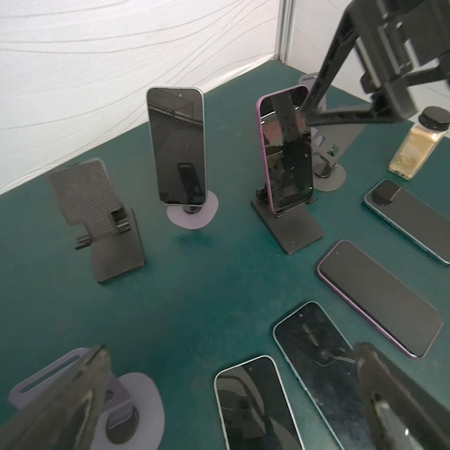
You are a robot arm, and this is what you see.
The correct sideways move for the gripper to line up with the black phone stand at 294,228 is to the right.
Compared with the lilac round-based plastic stand at 187,221, the black phone stand at 294,228 sits to the right in the photo.
